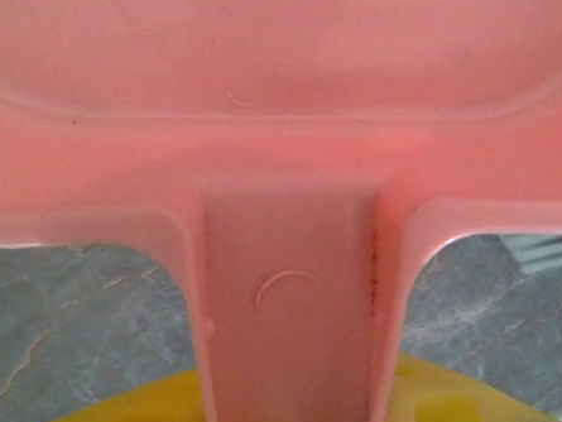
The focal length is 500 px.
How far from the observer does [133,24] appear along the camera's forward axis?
0.081m

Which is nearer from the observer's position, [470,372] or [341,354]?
[341,354]

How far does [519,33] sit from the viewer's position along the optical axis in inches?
3.15

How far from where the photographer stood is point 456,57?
0.269 feet

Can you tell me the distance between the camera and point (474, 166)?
69 mm

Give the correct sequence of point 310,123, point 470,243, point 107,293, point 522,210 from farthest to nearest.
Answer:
point 470,243
point 107,293
point 310,123
point 522,210

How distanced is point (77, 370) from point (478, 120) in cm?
28.4

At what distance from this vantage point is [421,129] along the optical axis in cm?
8.0

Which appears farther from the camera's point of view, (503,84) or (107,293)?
(107,293)

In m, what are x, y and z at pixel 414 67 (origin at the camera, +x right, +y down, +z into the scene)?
(0.023, -0.024, 0.083)

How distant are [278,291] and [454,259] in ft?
0.957

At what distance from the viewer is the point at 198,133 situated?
0.077 metres

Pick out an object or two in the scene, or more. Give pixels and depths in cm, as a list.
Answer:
- dustpan (293,37): 8.2 cm

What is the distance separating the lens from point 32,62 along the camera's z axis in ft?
0.266

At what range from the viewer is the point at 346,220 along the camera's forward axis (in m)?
0.062

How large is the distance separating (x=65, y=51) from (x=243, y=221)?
0.150ft

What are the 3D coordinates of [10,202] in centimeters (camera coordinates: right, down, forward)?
(-3.1, -0.1, 5.7)

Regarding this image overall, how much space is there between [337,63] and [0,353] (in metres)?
0.286
